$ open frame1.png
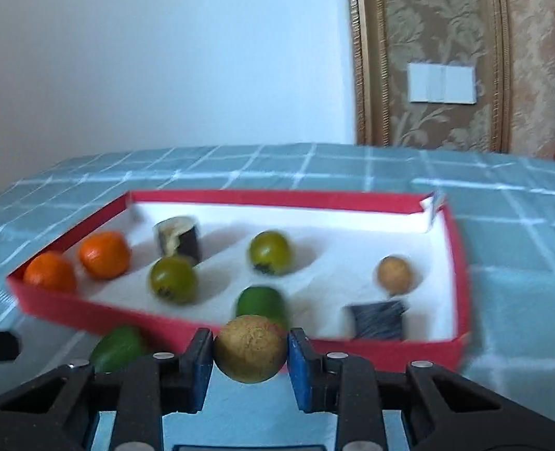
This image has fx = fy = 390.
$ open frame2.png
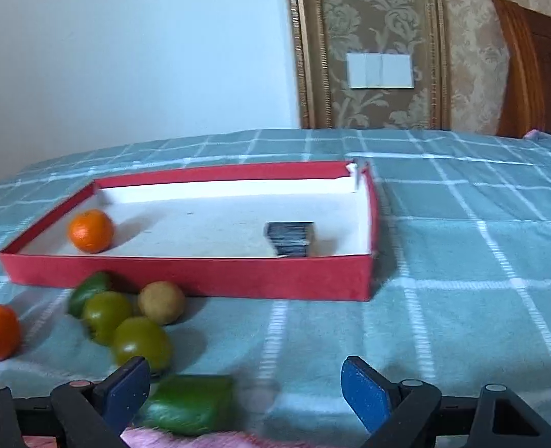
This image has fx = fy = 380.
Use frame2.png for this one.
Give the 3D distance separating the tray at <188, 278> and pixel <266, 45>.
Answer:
811 mm
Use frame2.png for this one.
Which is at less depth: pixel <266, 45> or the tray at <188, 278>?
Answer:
the tray at <188, 278>
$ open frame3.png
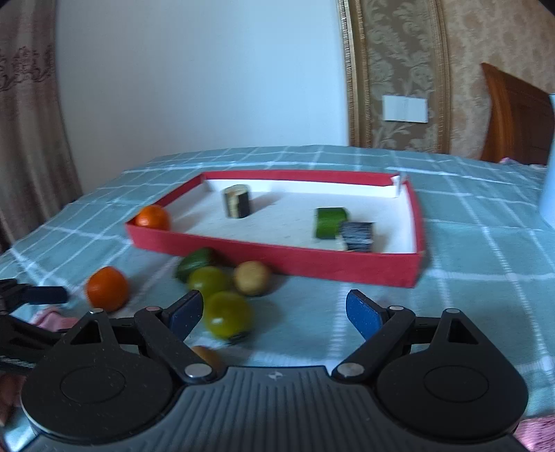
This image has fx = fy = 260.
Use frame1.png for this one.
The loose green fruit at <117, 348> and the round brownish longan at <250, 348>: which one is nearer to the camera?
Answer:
the round brownish longan
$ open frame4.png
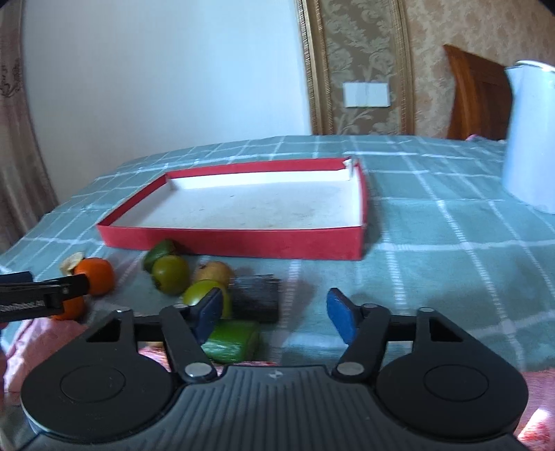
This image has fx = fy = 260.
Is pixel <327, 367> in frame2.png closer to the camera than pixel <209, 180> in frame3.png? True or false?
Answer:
true
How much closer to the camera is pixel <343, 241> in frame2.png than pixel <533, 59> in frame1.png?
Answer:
499 mm
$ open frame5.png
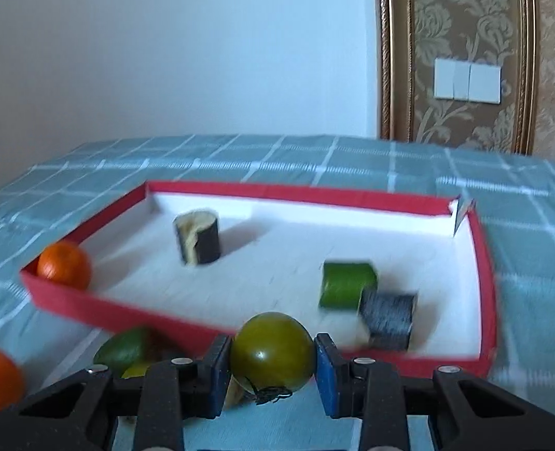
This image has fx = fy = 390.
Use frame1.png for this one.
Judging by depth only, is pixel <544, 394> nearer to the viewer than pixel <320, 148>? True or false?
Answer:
true
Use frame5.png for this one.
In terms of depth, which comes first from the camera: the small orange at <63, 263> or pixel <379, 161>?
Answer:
the small orange at <63, 263>
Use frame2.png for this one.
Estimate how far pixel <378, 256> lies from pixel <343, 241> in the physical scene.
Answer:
33 mm
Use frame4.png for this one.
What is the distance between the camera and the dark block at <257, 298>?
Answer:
165 mm
